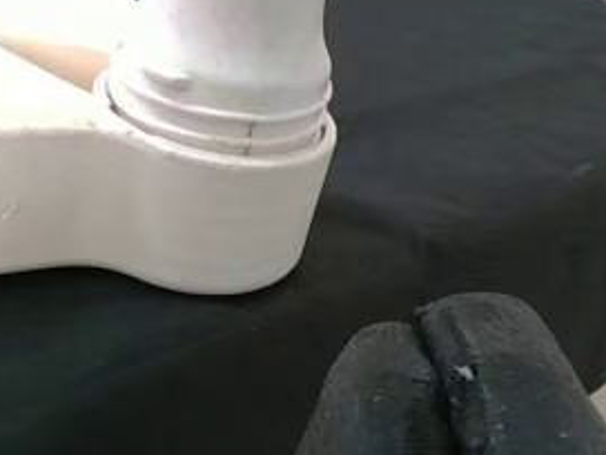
The spot at (121, 264) has a depth from the camera of 23 centimetres.
Straight-line distance, the spot at (188, 282) to the spot at (27, 453): 6 centimetres.
The range from the camera to the spot at (382, 268) is 26 centimetres.
The spot at (602, 429) is at a depth of 7 centimetres.
distance from the spot at (602, 429) to the spot at (121, 264) is roughly 17 centimetres
From where the picture was taken, the spot at (188, 282) is about 22 centimetres away.
